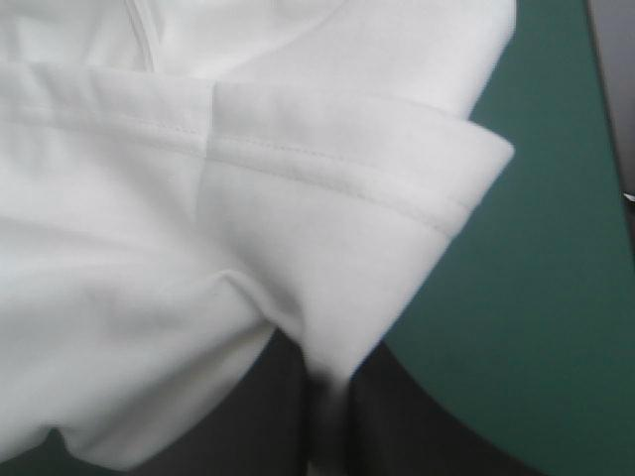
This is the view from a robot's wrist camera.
> Depth order question: does the spot at (502,409) come after the spot at (361,375) going away from the camera?
A) No
B) Yes
B) Yes
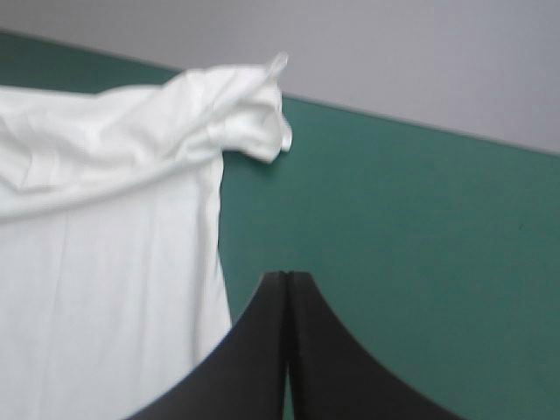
> Depth order question: does the spot at (449,68) come after the sleeve at pixel (254,123) going away from the camera?
A) No
B) Yes
B) Yes
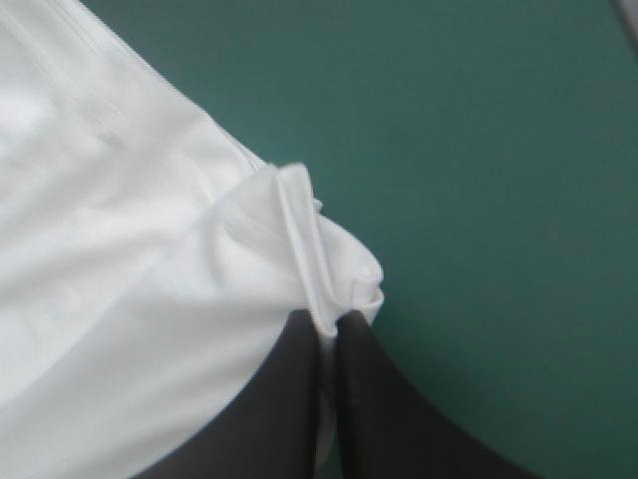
> Depth order question: does the spot at (456,398) come after the spot at (308,414) going away from the camera?
A) Yes
B) No
A) Yes
